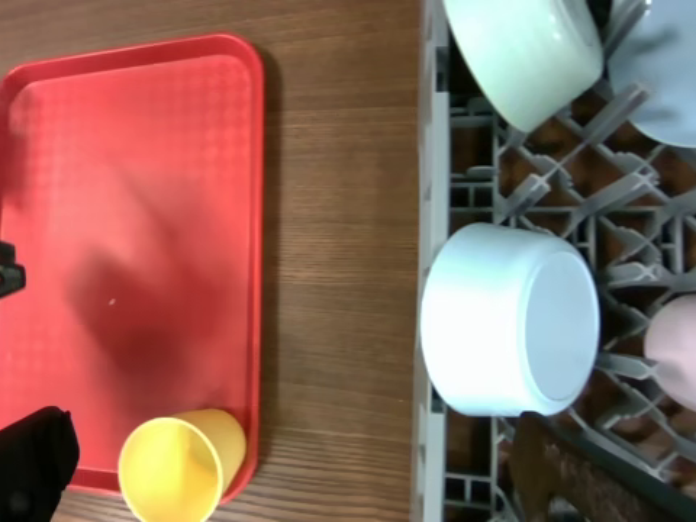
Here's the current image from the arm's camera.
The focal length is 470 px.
Operator: For the next grasp on the yellow cup, shift left or shift right? Reply in plain English.
Robot: left
Operator: Advance the TCP 3.2 inches along its approach direction: would it remain short of the yellow cup?
Robot: Yes
Operator: Please report the up or down distance, in the wrist camera image, between the gripper's pointing line and the yellow cup. Reply in plain English.
Robot: Around 8.9 inches down, I think.
